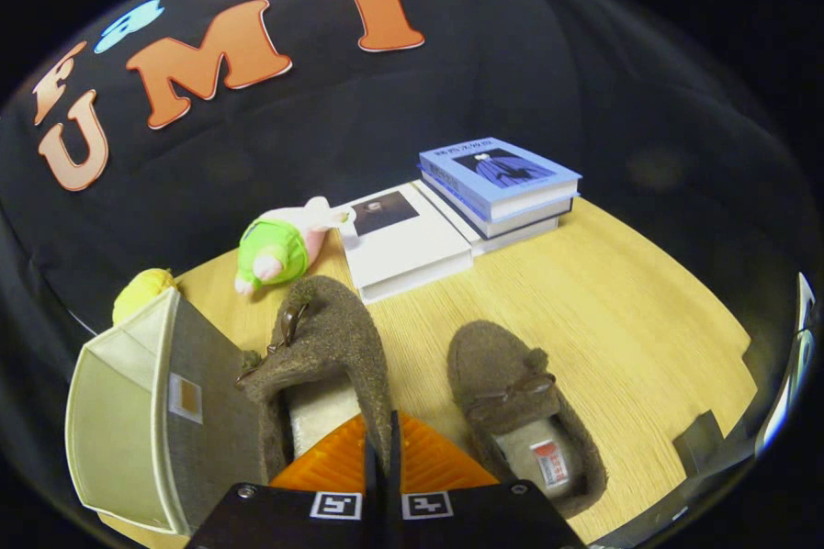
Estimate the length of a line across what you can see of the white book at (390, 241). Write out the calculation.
Physical size ~ 15.6 cm
Edge pixels: (346, 257), (448, 222)
Size in the image = sqrt((448 - 346)**2 + (257 - 222)**2) = 108 px
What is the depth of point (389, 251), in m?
0.399
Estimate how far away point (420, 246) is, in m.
0.389
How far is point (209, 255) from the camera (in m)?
0.715
